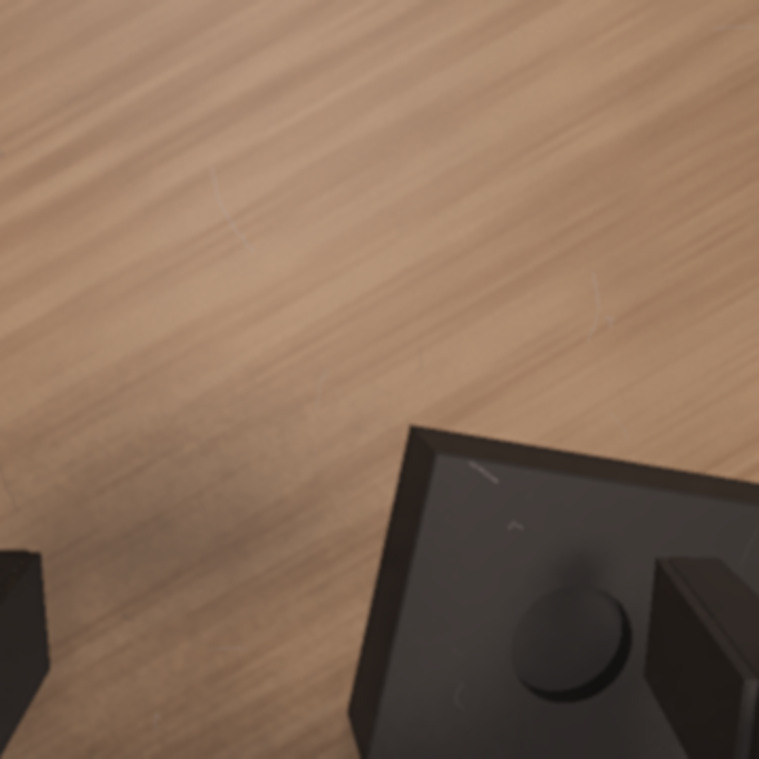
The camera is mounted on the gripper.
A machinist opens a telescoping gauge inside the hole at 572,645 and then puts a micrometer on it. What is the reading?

1.0 in

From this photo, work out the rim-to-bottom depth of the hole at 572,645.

0.2 in

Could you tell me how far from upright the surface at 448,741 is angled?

90°

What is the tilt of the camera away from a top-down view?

16°

